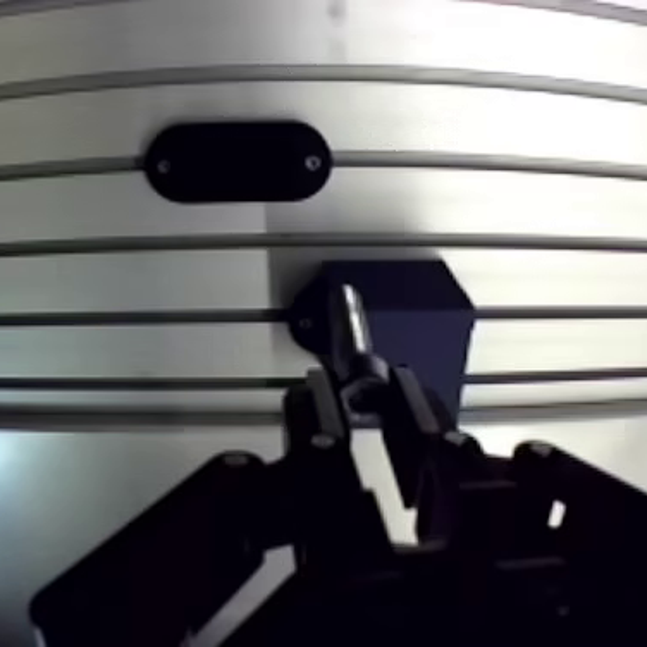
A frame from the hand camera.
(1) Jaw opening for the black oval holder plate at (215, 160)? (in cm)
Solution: The estimated width of the black oval holder plate at (215, 160) is 4.4 cm.
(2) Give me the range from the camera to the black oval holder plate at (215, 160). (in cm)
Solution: The distance between the lens and the black oval holder plate at (215, 160) is 35.8 cm.
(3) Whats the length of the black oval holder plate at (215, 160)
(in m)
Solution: The actual length of the black oval holder plate at (215, 160) is close to 0.104 m.
